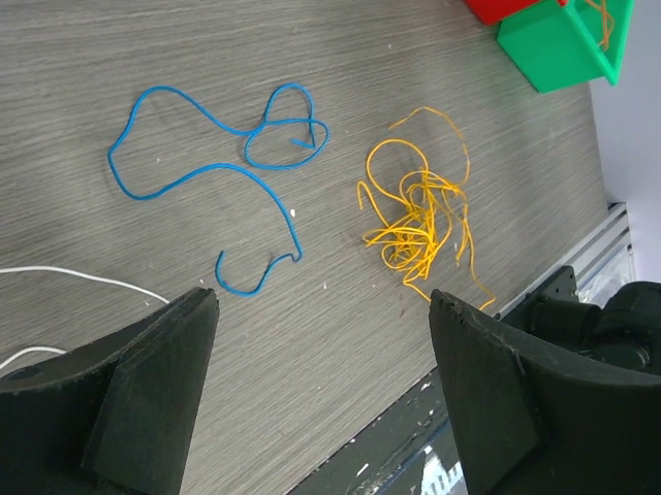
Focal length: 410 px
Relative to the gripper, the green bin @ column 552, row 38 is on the right.
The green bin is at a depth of forty centimetres.
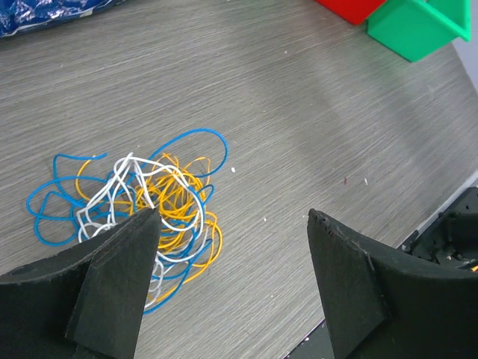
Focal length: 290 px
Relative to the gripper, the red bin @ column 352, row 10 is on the right.
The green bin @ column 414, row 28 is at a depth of forty centimetres.
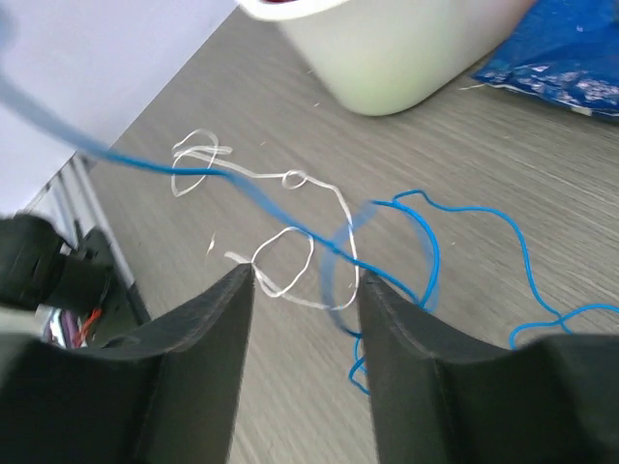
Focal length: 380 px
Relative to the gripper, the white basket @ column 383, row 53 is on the right.
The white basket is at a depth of twenty-eight centimetres.
